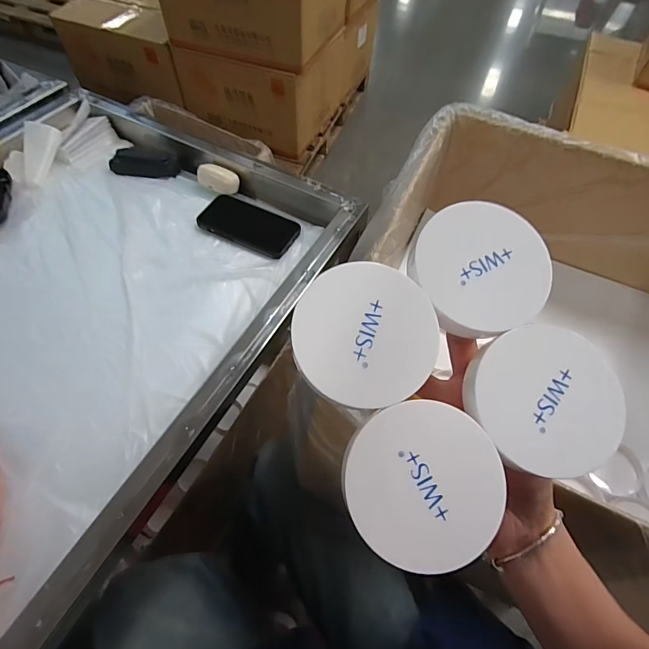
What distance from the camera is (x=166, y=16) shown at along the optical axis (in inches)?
53.86

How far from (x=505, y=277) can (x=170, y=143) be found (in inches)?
27.28

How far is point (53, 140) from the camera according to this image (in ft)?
2.158

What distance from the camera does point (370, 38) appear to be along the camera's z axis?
6.287 ft

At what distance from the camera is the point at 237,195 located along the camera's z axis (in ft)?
2.095

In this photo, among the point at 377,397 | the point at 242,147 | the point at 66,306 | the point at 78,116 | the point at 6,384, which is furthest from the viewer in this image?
the point at 242,147

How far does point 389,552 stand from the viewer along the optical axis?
17.9 cm

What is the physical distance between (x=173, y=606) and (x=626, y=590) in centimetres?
52.5

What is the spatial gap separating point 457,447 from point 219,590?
1.857 feet

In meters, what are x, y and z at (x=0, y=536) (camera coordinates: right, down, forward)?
(-0.307, 0.200, 0.368)

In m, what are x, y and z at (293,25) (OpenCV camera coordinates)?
(-0.099, -0.953, 1.236)

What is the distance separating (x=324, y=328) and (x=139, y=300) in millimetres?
402

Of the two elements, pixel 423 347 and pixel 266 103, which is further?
pixel 266 103

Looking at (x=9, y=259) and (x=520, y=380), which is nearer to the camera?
(x=520, y=380)

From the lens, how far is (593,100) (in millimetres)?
1295

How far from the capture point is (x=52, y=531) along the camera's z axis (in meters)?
0.371

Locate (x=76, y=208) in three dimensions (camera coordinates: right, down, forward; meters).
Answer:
(-0.387, -0.181, 0.606)

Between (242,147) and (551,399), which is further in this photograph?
(242,147)

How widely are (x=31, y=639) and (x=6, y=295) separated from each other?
398mm

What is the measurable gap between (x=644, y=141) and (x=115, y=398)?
66.57 inches

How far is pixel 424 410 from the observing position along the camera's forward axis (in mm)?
195

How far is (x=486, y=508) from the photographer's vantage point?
18.5cm

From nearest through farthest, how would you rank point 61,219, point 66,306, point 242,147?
point 66,306 < point 61,219 < point 242,147
